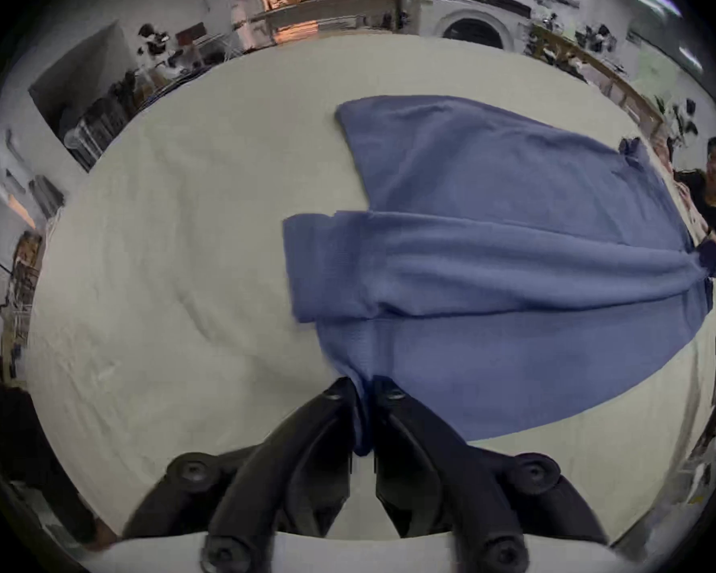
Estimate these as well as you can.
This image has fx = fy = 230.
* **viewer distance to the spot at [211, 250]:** 15 cm.
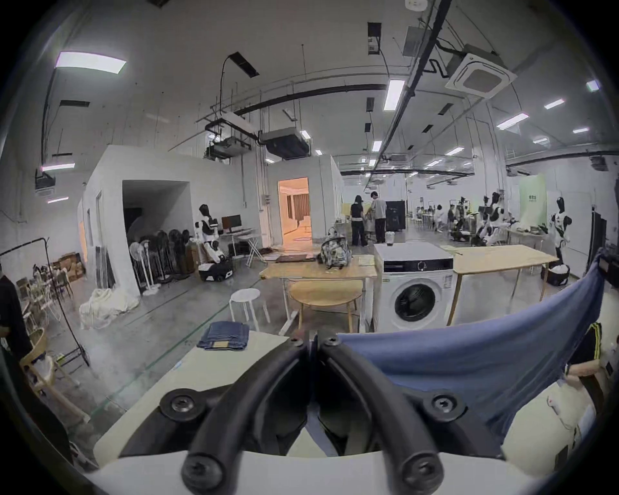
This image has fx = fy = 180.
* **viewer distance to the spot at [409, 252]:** 137 cm.
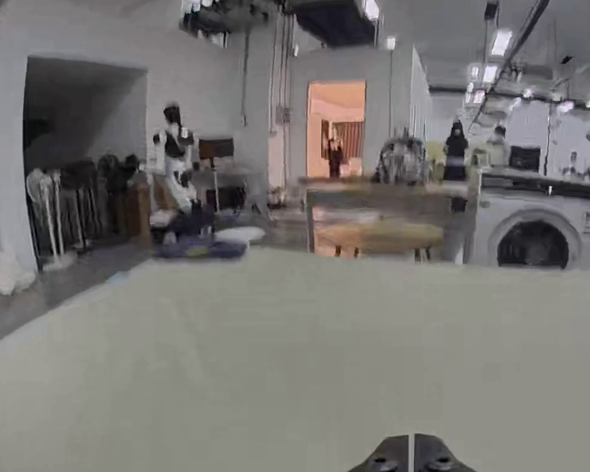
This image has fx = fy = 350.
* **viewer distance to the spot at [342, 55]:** 617 cm.
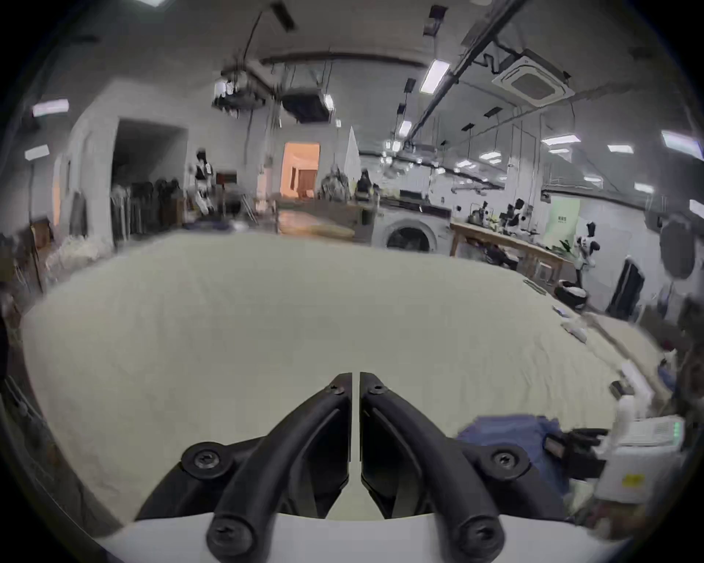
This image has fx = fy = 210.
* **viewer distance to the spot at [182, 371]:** 21 cm.
